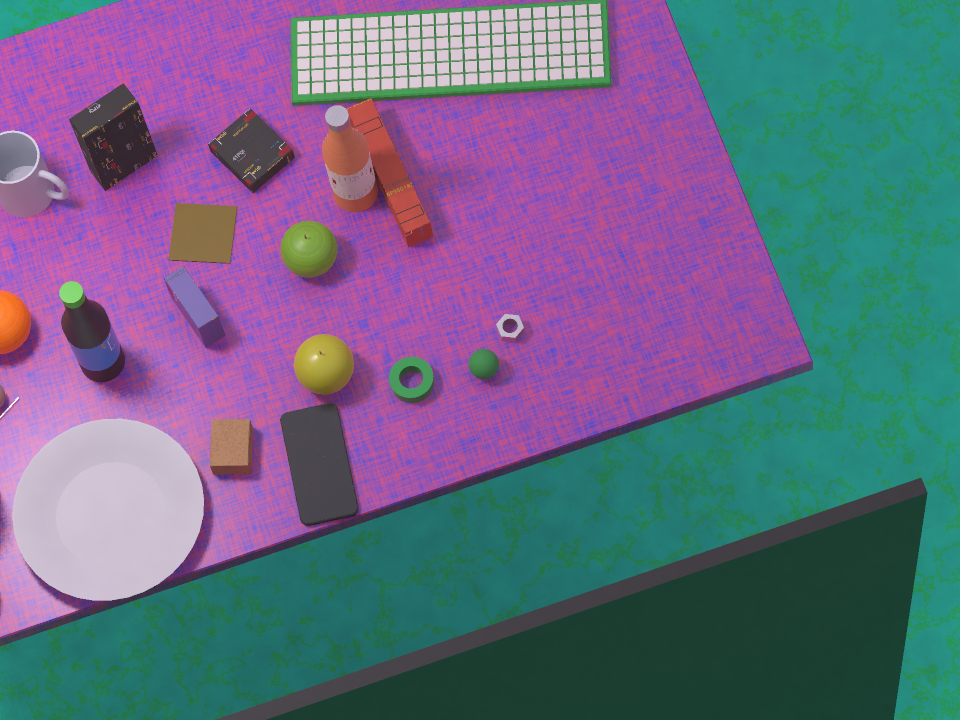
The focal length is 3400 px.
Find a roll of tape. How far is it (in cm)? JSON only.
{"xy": [409, 367], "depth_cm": 445.3}
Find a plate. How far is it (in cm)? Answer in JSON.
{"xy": [108, 509], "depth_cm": 441.8}
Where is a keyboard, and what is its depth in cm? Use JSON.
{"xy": [450, 52], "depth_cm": 462.3}
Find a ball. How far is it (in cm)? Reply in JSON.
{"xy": [483, 364], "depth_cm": 442.1}
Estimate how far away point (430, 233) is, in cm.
452.4
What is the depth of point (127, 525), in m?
4.408
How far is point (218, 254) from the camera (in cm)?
454.6
